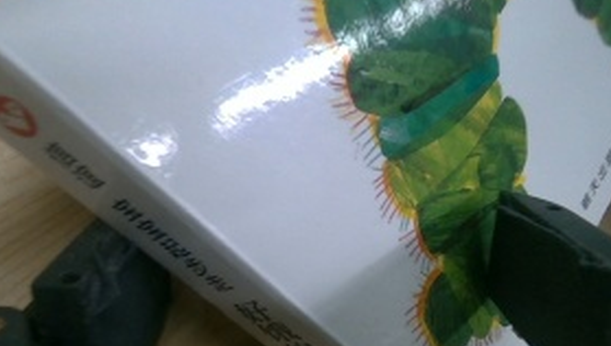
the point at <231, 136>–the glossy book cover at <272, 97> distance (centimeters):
1
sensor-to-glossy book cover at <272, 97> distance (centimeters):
7
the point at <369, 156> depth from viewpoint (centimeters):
8
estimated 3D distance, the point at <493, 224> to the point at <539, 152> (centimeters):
2
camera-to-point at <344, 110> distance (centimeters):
8
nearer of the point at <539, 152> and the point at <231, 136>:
point at <231, 136>
